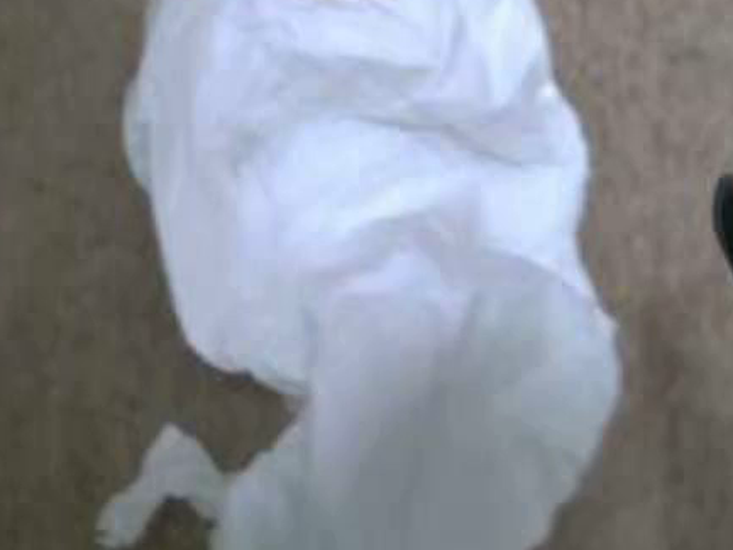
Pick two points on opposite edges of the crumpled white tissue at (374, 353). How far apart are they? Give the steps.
Physical size ≈ 7.1 cm
Endpoints: (188, 342), (620, 368)
Apparent size = √((620 − 188)² + (368 − 342)²) = 433 px
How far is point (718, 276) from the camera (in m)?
0.16
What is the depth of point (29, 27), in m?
0.15
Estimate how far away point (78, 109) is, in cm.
15.3
